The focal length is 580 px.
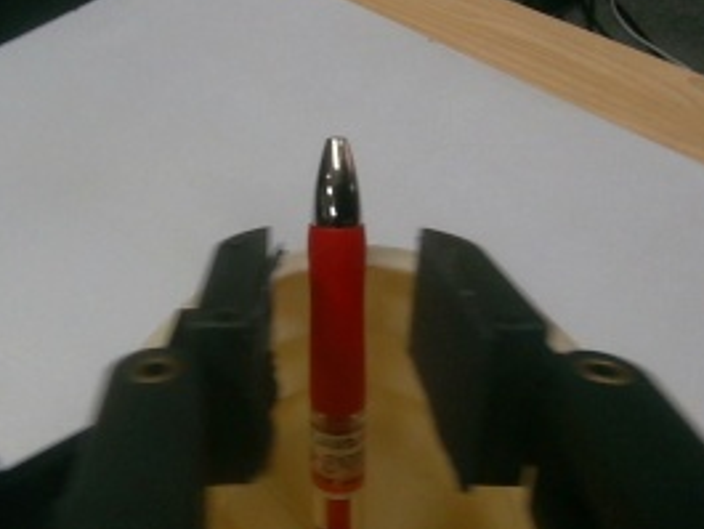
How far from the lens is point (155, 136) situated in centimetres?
29.0

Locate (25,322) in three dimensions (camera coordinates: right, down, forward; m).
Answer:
(-0.133, 0.024, 0.222)

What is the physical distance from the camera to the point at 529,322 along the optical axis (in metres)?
0.07

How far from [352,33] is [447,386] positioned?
0.993 feet

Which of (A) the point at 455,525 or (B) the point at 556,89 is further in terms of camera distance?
(B) the point at 556,89

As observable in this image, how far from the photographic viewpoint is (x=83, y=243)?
247 millimetres

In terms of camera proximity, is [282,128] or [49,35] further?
[49,35]

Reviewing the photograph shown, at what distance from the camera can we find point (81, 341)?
0.22m

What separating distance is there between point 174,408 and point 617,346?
0.652 feet

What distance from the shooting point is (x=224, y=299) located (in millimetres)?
81

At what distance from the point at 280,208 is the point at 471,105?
0.12 metres

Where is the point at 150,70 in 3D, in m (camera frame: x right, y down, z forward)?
(-0.118, -0.114, 0.324)

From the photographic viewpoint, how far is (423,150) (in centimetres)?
28.4

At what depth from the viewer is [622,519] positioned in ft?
0.18

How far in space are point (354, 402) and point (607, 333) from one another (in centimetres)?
15.6

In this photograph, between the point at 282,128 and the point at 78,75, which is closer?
the point at 282,128

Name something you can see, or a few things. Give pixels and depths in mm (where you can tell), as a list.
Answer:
- red pen (338,317): 98 mm
- pot (386,501)

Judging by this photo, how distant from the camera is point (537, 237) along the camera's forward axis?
0.830 ft
